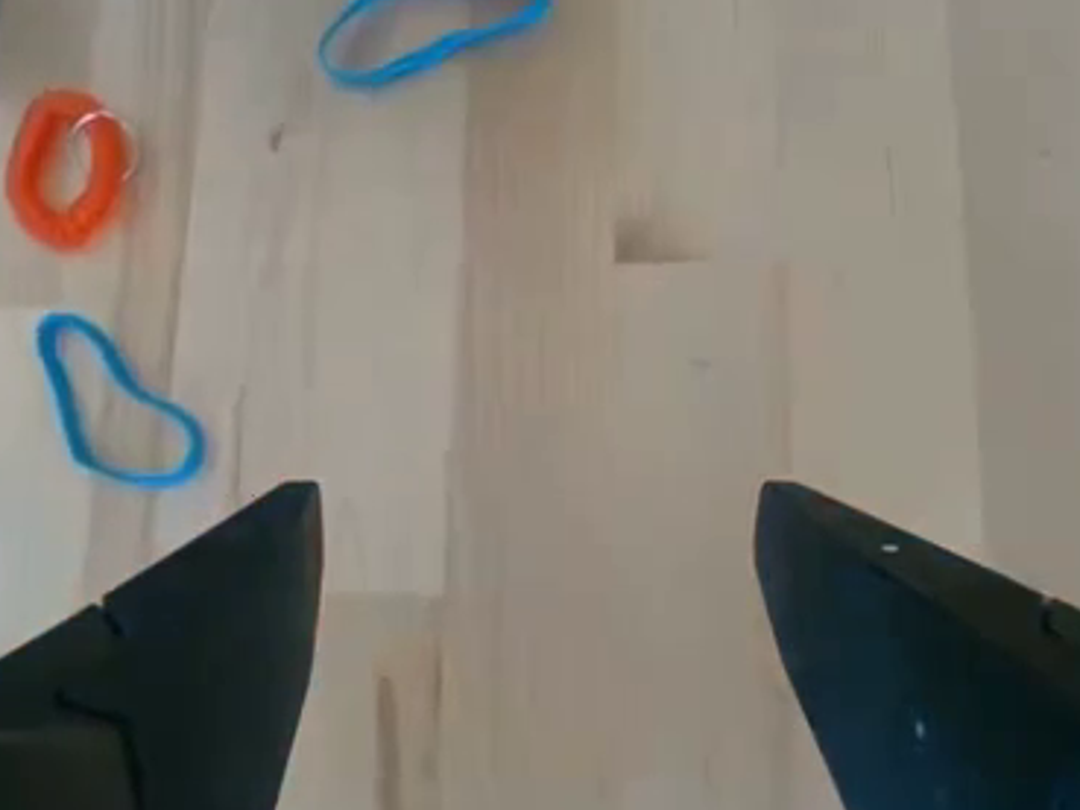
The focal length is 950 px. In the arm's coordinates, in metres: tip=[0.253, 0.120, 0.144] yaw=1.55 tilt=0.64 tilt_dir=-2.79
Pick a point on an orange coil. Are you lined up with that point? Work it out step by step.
Orange coil: at (65, 115)
Spot straight below the gripper: (653, 557)
Gap right in the image ≈ -0.193 m
Gap up in the image ≈ 0.151 m
Image right, in the arm's axes = (cos(yaw), sin(yaw)) = (cos(1.55), sin(1.55)) = (0.021, 1.000)
Image up, in the arm's axes = (-sin(yaw), cos(yaw)) = (-1.000, 0.021)
Move = gap right × image right + gap up × image up = -0.193 × (0.021, 1.000) + 0.151 × (-1.000, 0.021) = (-0.155, -0.190) m
New position = tip + move = (0.253, 0.120) + (-0.155, -0.190) = (0.098, -0.070) m
Distance to move = √((-0.155)² + (-0.190)²) = 0.245 m
Lined up (within 0.02 m)? 0.245 ≥ 0.02, so no
